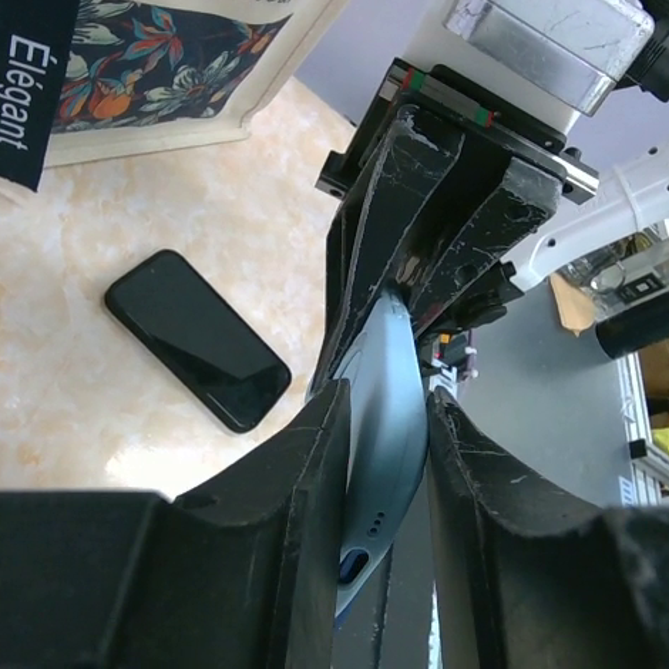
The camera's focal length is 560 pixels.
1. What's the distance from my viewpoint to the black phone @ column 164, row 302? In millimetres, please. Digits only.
425
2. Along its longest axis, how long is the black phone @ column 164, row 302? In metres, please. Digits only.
0.150
